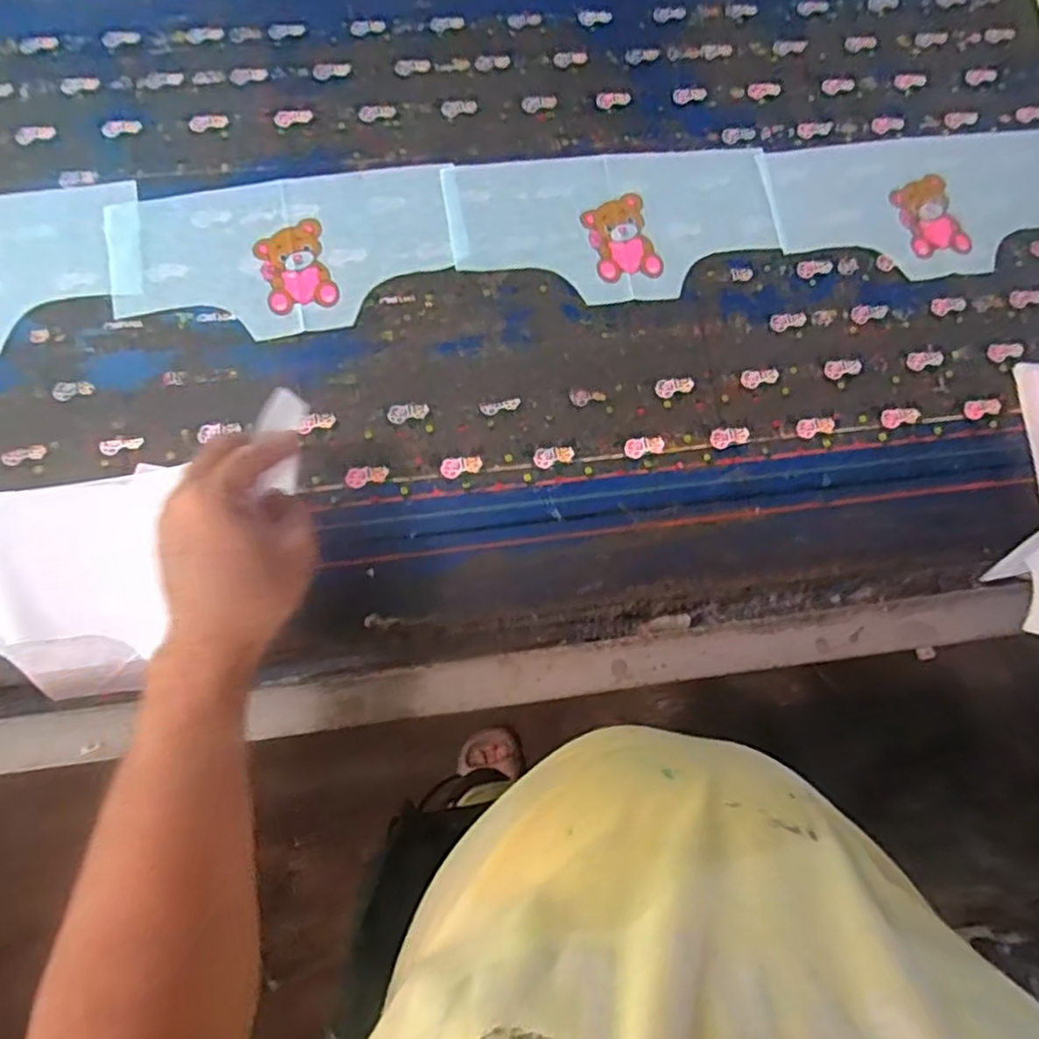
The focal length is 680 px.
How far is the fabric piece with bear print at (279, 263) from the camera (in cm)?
59.5
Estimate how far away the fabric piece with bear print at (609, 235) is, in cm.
62.0
